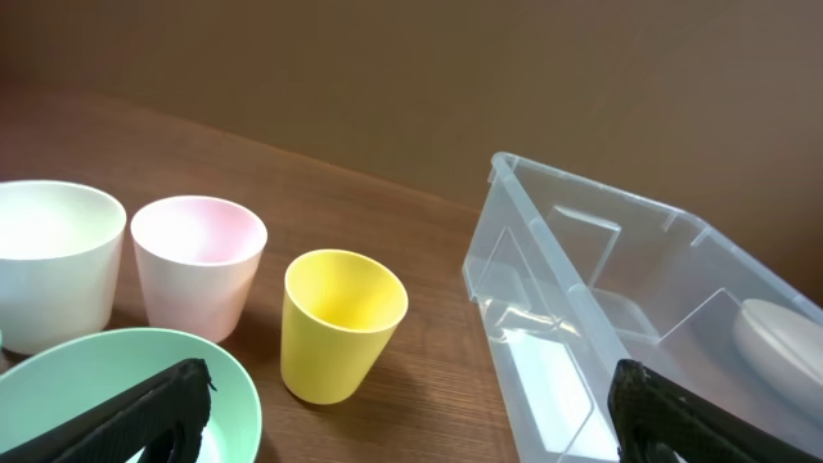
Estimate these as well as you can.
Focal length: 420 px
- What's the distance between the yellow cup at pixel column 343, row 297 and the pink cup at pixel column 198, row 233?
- Roughly 11.2 cm.
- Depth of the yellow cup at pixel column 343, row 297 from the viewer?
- That's 30.1 cm.
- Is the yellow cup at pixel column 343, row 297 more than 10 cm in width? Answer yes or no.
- no
